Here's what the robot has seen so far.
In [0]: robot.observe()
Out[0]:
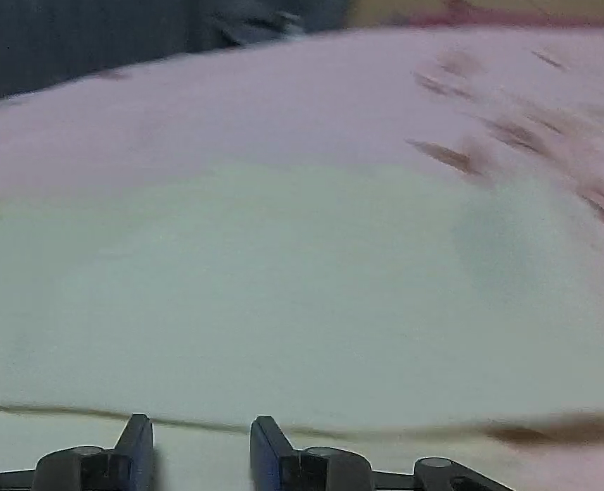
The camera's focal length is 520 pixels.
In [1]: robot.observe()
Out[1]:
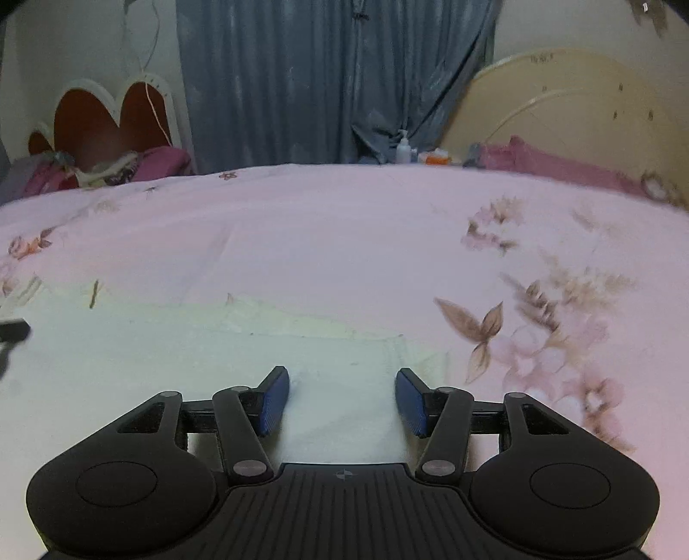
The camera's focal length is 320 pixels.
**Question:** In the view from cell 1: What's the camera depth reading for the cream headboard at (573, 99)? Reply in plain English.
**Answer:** The camera is separated from the cream headboard at (573, 99) by 95.6 cm.

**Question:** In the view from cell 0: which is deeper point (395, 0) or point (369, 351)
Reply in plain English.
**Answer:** As for point (395, 0) and point (369, 351), the farther away is point (395, 0).

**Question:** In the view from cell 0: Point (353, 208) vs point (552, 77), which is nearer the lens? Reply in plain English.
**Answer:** For point (353, 208) versus point (552, 77), closer to the camera is point (353, 208).

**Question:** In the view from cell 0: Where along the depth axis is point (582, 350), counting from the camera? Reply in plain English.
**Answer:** The image puts point (582, 350) at a depth of 17.9 cm.

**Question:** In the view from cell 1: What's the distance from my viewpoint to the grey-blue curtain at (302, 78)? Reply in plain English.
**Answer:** The distance between the lens and the grey-blue curtain at (302, 78) is 109.0 cm.

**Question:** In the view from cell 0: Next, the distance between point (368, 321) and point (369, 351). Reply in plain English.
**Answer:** In the real scene, point (368, 321) and point (369, 351) are separated by 1.4 cm, point to point.

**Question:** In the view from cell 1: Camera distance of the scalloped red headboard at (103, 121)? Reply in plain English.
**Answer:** The distance between the lens and the scalloped red headboard at (103, 121) is 117.1 cm.

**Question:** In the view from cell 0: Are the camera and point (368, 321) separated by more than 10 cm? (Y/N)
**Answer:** Y

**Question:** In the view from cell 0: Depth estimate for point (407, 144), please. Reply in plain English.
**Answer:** Point (407, 144) is at a depth of 30.6 cm.

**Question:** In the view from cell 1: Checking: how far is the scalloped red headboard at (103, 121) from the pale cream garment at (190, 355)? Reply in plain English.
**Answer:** A straight line from the scalloped red headboard at (103, 121) to the pale cream garment at (190, 355) would be 187.8 cm long.

